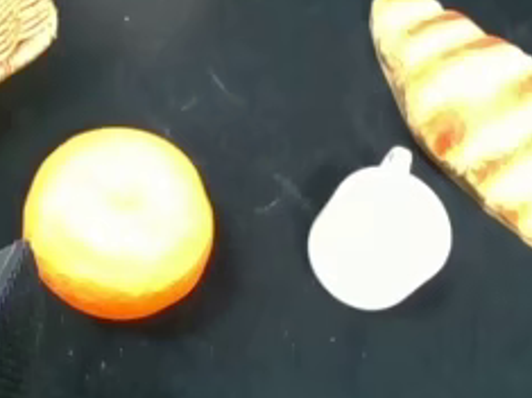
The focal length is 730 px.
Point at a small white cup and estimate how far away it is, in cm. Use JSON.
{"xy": [379, 247], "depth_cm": 30.6}
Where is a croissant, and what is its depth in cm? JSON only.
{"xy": [478, 93], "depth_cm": 34.8}
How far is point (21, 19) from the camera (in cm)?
31.4
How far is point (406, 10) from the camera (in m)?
0.376
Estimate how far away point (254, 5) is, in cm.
39.1
